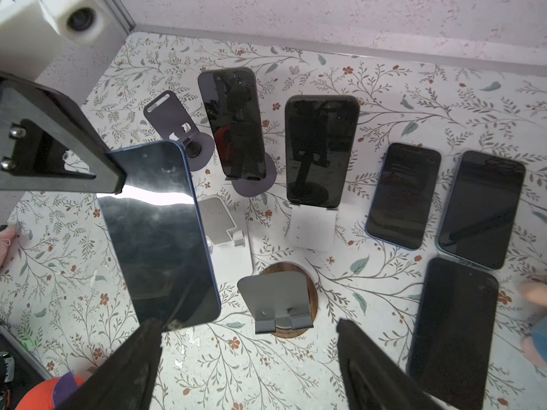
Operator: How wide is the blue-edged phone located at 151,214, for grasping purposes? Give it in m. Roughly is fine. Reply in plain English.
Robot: That'd be about 0.07 m.
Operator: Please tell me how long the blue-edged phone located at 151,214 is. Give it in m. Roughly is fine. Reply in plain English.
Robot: I make the blue-edged phone located at 151,214 about 0.14 m.
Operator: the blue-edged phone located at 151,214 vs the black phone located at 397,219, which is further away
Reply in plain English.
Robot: I'd go with the black phone.
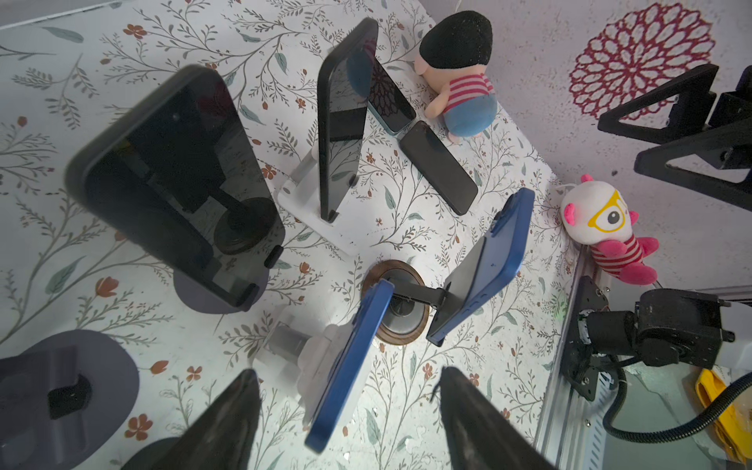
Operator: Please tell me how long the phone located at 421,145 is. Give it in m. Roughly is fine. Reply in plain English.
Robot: I make the phone located at 421,145 about 0.15 m.
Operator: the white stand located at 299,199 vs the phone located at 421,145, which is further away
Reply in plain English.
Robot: I'd go with the phone.
